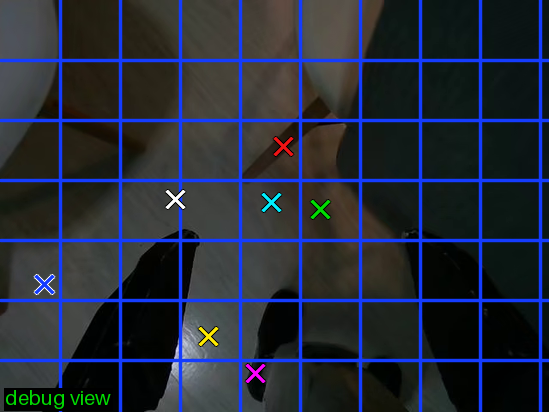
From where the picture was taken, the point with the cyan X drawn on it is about 0.65 m away.
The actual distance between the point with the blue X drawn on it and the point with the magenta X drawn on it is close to 0.40 m.
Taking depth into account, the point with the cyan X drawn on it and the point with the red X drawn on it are 0.16 m apart.
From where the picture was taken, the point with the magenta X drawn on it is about 0.56 m away.
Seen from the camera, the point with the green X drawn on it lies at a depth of 0.66 m.
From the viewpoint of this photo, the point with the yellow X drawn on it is 0.61 m away.
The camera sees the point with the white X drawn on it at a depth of 0.64 m.
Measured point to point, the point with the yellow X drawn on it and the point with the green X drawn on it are 0.30 m apart.
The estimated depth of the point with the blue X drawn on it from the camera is 0.61 m.
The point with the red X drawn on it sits 0.51 m from the camera.
